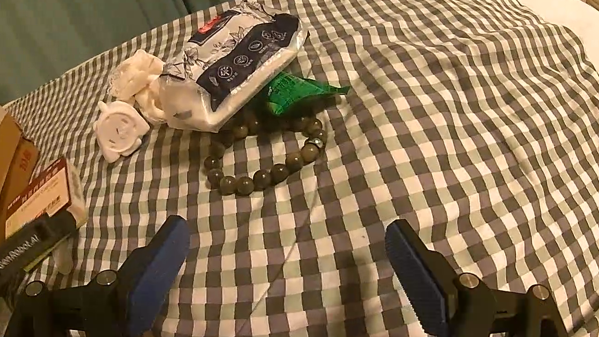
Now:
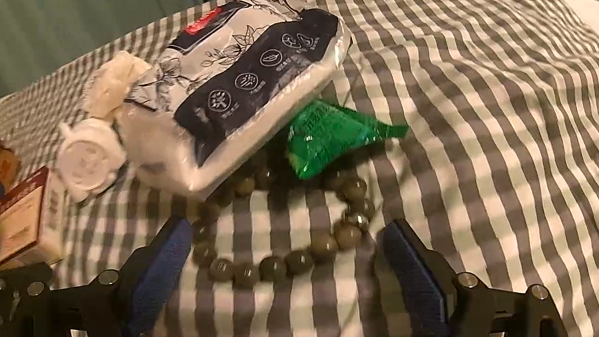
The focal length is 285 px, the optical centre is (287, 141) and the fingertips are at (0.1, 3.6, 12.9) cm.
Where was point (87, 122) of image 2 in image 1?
[117, 102]
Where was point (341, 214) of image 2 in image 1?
[305, 141]
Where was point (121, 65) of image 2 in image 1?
[141, 60]
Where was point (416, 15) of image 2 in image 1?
[366, 12]
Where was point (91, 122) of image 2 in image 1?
[120, 102]
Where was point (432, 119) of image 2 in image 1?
[369, 82]
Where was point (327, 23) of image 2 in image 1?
[292, 23]
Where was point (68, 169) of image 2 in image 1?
[105, 136]
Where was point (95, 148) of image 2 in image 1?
[127, 119]
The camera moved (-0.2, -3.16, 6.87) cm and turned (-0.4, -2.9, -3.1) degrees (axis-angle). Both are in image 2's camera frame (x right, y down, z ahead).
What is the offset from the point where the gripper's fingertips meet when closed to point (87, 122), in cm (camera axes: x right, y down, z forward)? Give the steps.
In image 1: (117, 102)
Lens distortion: too large to triangulate
Depth ≈ 16.0 cm
Right of the camera ≈ -13.7 cm
Down from the camera ≈ -1.3 cm
From the fingertips = (right, down, depth) − fingertips = (-13.7, -1.3, 16.0) − (0.1, 3.6, 12.9) = (-13.8, -4.9, 3.1) cm
Between the fingers? no
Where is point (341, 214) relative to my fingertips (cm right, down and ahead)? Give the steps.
In image 1: (305, 141)
Lens distortion: small
Corrected for the turn = (305, 141) rotated by (0.4, 2.9, 3.1) degrees = (320, 140)
Disparity in y = 140 − 214 = -74 px
Pixels from centre = 140 − 141 = -1 px
Depth = (focal length × move down − pixels from centre × move ahead) / disparity = (285 × (-3.16) − (-1) × 6.87) / (-74) = (-900.6 − (-6.87)) / (-74) = -893.73 / (-74) = 12.1 cm
Right of the camera = (x − centre x) × depth / focal length = (341 − 287) × 12.1 / 285 = 2.3 cm
Down from the camera = (y − centre y) × depth / focal length = (214 − 141) × 12.1 / 285 = 3.1 cm
From the fingertips = (right, down, depth) − fingertips = (2.3, 3.1, 12.1) − (0.1, 3.6, 12.9) = (2.2, -0.5, -0.8) cm
Between the fingers? maybe
